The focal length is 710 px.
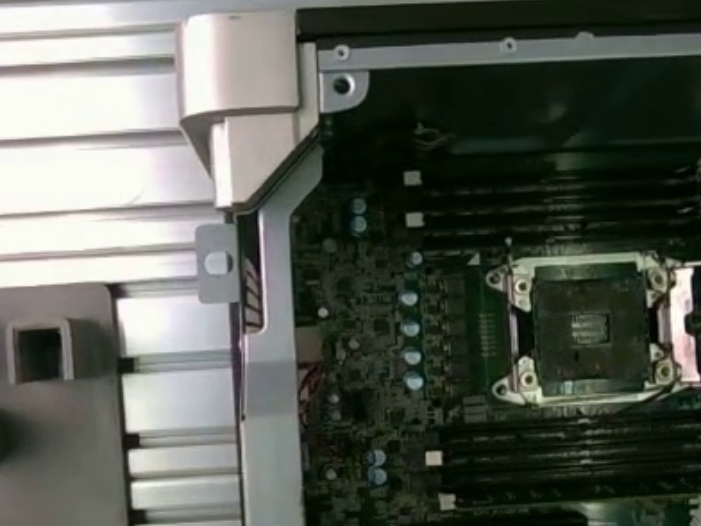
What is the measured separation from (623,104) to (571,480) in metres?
0.183

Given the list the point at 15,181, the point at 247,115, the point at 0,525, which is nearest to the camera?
the point at 247,115

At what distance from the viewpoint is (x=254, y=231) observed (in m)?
0.223

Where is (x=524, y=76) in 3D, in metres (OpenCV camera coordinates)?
(0.055, -0.059, 0.235)

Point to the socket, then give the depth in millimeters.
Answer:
(582,328), 361 millimeters

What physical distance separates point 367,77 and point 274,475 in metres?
0.119

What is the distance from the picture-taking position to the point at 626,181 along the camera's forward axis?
0.371m

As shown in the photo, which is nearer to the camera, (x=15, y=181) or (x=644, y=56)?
(x=644, y=56)

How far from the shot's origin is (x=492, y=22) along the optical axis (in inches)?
8.52

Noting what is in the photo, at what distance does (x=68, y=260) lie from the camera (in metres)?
0.367

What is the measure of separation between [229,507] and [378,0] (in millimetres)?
280

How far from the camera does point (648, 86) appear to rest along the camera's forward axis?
258mm

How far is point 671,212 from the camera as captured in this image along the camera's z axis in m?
0.370

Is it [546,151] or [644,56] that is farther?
[546,151]

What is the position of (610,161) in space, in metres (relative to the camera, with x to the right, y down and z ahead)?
(0.132, -0.051, 0.372)

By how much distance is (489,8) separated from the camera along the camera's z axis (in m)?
0.216

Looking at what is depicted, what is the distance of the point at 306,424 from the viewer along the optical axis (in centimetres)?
33.9

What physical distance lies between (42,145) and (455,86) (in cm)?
23.7
